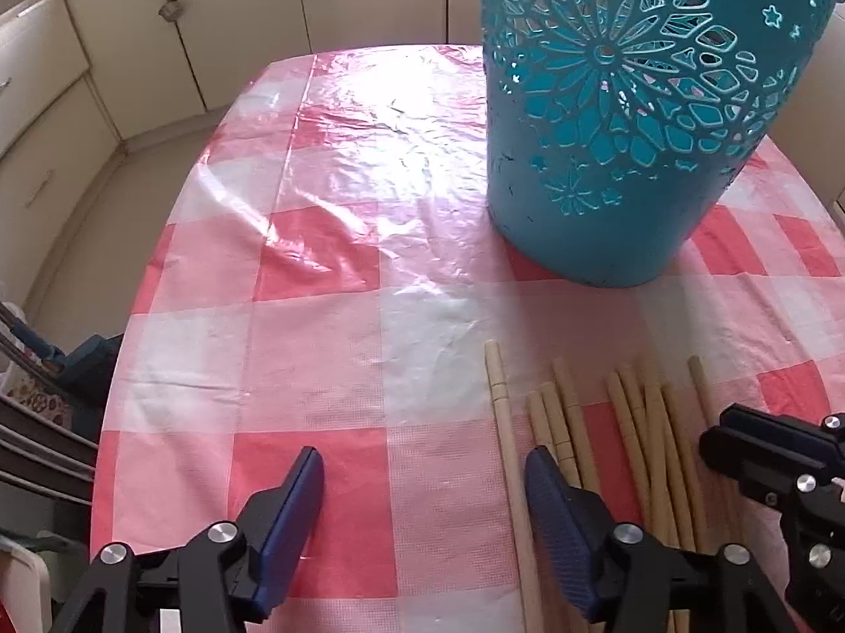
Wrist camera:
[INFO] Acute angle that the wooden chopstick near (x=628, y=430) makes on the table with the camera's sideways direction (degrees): 84
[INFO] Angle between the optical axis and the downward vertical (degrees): 33
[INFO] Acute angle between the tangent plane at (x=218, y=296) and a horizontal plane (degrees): 0
